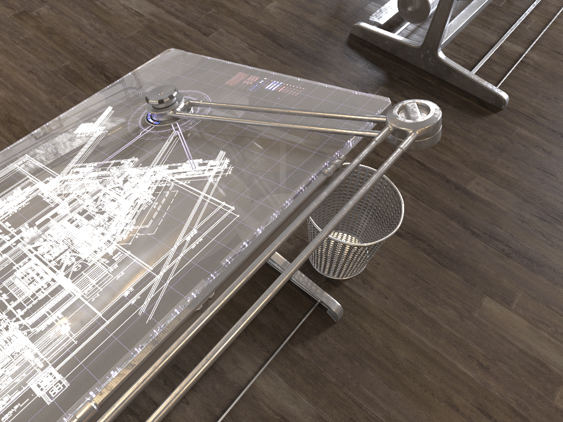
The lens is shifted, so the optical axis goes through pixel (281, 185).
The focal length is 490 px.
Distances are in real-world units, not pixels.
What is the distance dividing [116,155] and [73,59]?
1.63 m

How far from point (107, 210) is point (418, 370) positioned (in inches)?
48.4

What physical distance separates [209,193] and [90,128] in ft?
1.80

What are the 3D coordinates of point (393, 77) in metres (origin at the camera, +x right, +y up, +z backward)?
(0.62, 0.60, -2.69)

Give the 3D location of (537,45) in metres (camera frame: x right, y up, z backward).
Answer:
(1.55, 0.85, -2.94)

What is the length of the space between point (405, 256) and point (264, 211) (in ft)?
3.80

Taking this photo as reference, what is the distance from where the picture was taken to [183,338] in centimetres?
75

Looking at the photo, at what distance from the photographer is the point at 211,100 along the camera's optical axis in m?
1.41

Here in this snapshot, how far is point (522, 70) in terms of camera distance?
9.13 feet

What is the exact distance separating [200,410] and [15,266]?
0.86m

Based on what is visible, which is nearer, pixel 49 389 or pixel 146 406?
pixel 49 389

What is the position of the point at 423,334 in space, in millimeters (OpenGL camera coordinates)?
(525, -554, -1805)

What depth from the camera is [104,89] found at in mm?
1606

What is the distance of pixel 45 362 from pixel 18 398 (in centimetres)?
6

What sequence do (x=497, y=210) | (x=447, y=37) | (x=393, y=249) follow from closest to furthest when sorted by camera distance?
1. (x=393, y=249)
2. (x=497, y=210)
3. (x=447, y=37)

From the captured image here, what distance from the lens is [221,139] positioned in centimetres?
124

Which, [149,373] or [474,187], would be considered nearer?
[149,373]

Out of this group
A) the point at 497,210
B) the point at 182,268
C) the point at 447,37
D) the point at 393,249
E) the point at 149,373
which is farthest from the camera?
the point at 447,37

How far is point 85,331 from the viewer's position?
0.87m

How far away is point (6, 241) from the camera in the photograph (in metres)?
1.10

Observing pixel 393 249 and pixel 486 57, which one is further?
pixel 486 57

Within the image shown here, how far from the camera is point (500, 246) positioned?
6.75ft

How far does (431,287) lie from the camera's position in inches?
75.9
